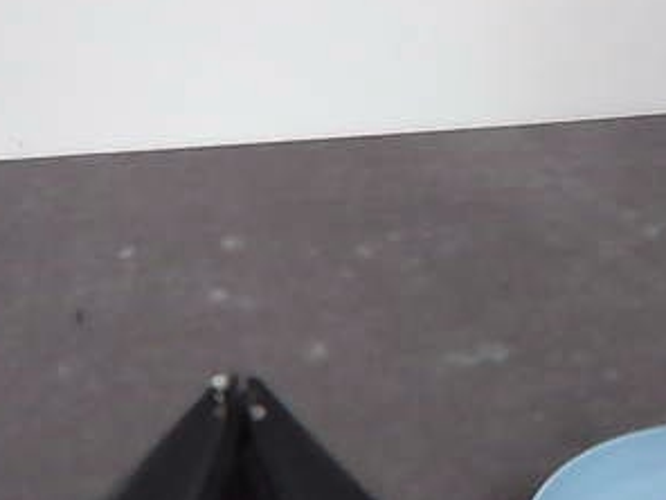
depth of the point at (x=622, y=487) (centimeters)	39
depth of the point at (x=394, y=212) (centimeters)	68
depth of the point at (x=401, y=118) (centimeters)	85
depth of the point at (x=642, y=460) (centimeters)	40
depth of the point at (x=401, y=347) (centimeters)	52
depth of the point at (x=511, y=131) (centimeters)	85
